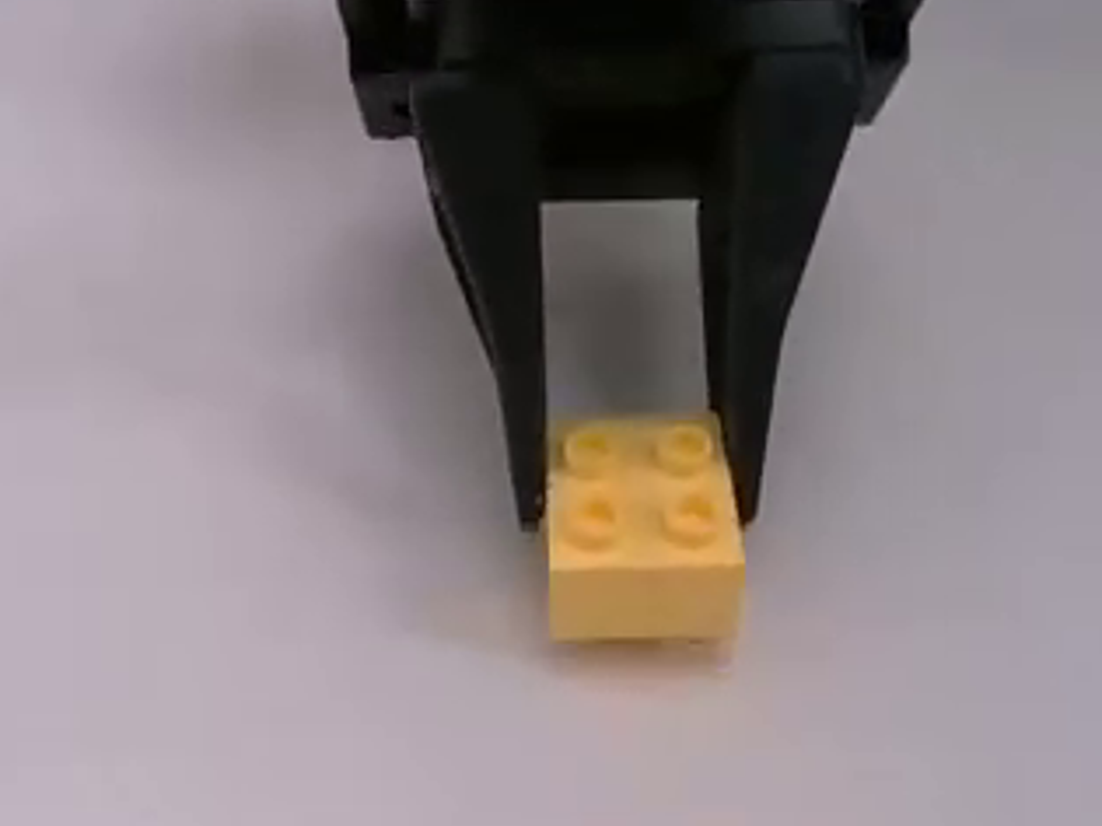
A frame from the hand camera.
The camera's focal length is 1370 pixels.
How wide does the hand have to open to take the yellow lego block at 645,544? No need to be exact. To fit around the yellow lego block at 645,544, the fingers should spread 0.03 m.
